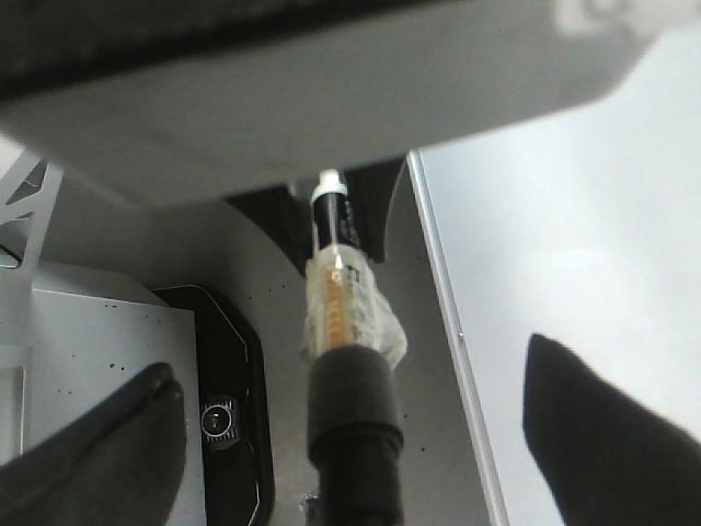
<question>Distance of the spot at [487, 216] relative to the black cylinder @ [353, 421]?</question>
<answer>34.3 centimetres.</answer>
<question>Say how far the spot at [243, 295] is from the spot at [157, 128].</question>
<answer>112.0 centimetres.</answer>
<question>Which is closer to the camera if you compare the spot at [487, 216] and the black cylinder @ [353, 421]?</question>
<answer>The black cylinder @ [353, 421].</answer>
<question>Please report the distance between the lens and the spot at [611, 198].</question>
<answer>33.9 centimetres.</answer>
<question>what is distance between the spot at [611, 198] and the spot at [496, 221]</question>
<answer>9.1 centimetres.</answer>
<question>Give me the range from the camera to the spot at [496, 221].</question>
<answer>41.5 centimetres.</answer>
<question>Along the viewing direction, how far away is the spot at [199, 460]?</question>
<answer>85.4 centimetres.</answer>
